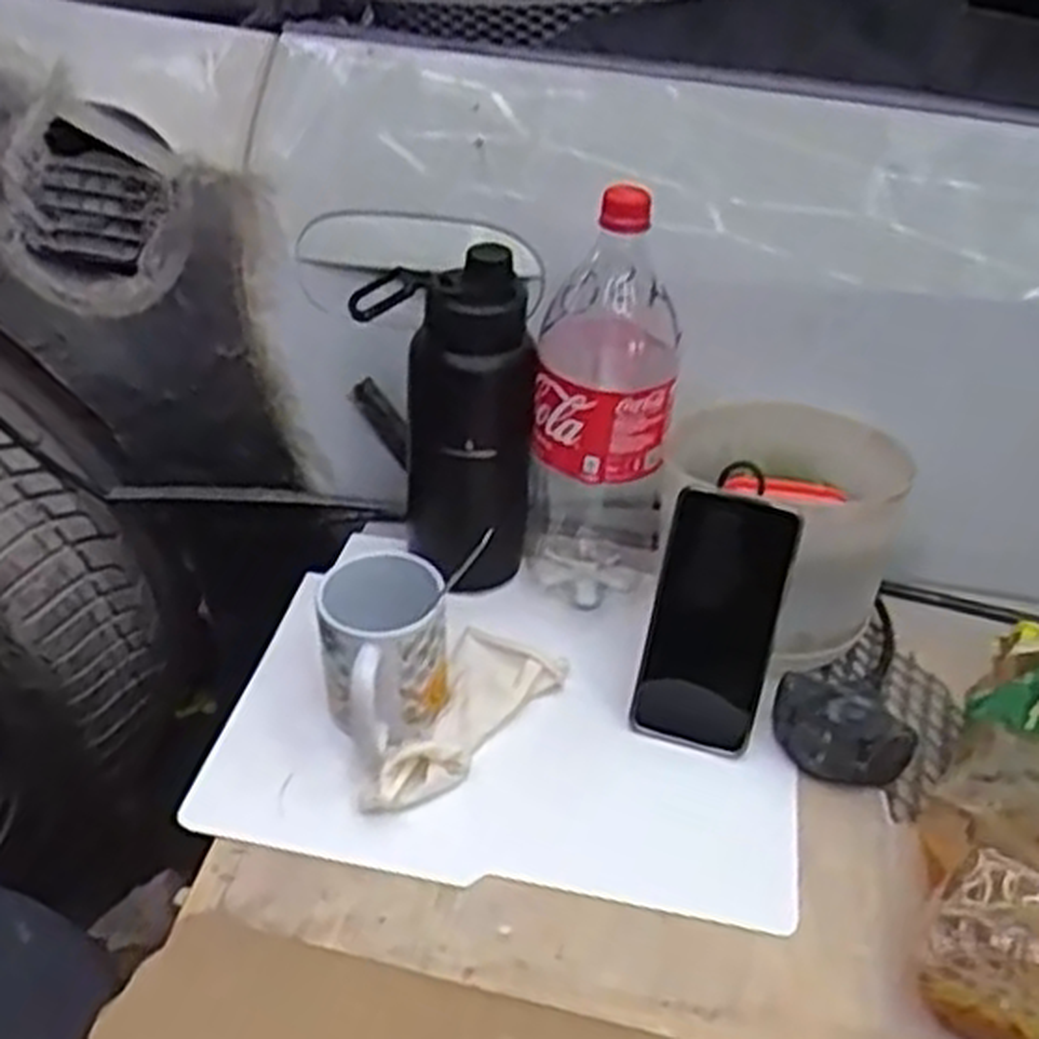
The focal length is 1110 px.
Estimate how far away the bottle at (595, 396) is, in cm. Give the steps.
Opposite edges: (614, 182), (590, 610)
True span ≈ 29.9 cm
Span in pixels = √((614 − 590)² + (610 − 182)²) = 429 px
Distance = focal length × true span / span in pixels = 1110 × 29.9 / 429 = 77.4 cm
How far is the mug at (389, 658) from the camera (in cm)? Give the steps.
Opposite edges: (371, 552), (379, 764)
True span ≈ 13.6 cm
Span in pixels = √((379 − 371)² + (764 − 552)²) = 212 px
Distance = focal length × true span / span in pixels = 1110 × 13.6 / 212 = 71.2 cm
